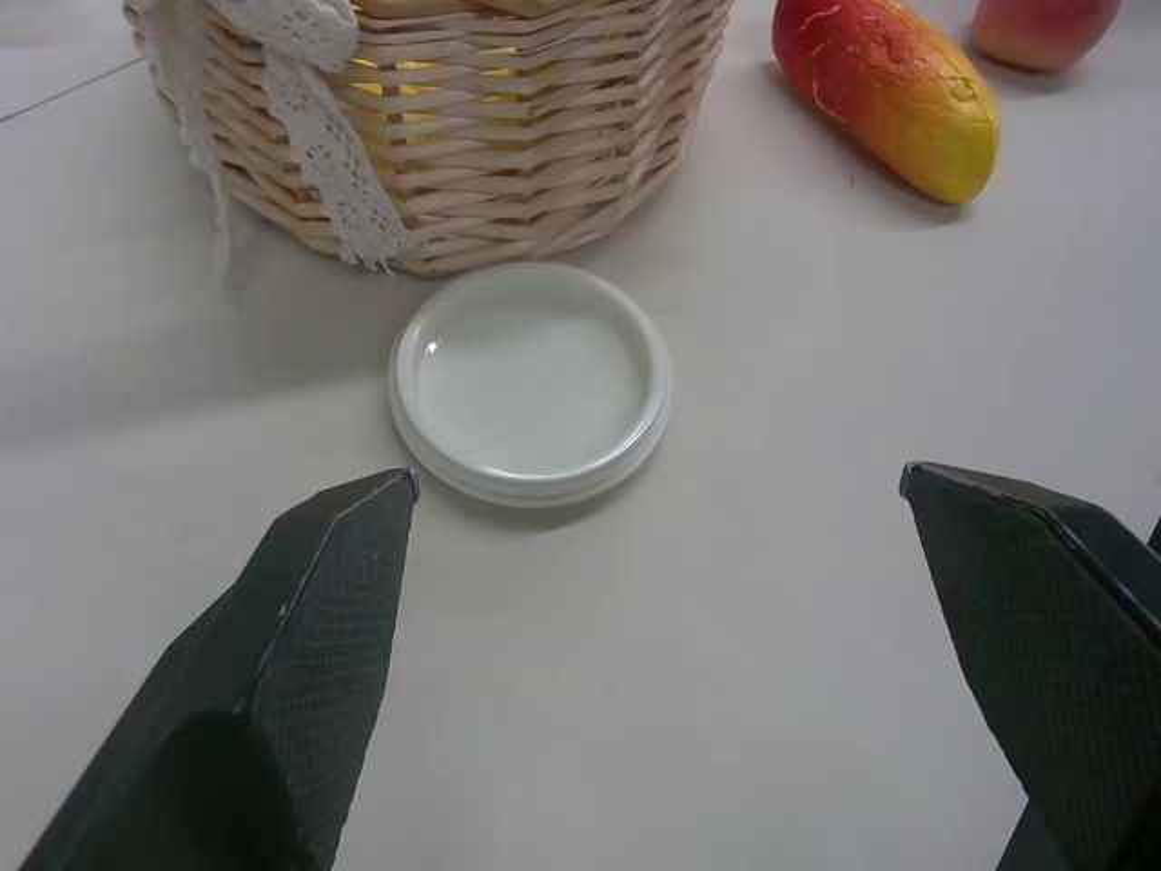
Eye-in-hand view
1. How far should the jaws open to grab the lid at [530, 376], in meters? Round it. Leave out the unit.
0.08
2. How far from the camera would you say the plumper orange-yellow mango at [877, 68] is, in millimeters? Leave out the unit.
282
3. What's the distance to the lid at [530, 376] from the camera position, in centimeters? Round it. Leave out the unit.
22
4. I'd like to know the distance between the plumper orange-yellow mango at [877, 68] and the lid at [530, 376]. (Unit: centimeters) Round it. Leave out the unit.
20
